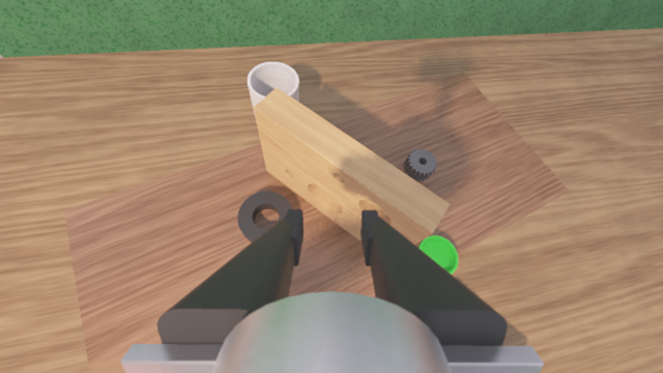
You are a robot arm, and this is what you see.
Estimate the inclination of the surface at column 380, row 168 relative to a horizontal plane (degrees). 0°
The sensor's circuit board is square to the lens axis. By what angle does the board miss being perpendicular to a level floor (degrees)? 64°
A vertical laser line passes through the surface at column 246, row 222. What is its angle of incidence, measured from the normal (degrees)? 0°
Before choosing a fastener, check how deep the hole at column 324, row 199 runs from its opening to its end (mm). 13 mm
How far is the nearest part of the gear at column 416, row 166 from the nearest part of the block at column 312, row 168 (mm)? 87 mm
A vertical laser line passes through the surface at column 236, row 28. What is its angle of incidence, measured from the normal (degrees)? 90°
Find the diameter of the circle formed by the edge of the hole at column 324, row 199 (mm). 51 mm
